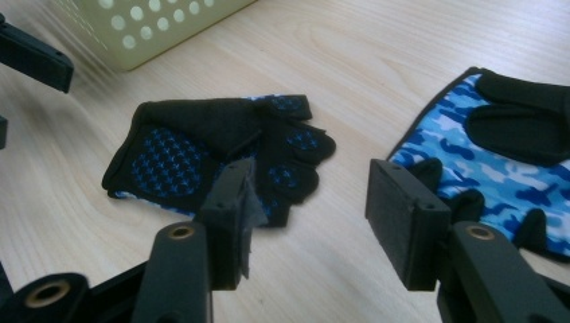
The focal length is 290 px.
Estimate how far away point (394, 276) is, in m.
0.133
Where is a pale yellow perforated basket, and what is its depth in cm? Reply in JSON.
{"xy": [129, 28], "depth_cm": 21.3}
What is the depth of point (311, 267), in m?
0.139
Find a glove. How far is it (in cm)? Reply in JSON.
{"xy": [191, 136], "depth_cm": 17.1}
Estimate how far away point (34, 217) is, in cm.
16.6
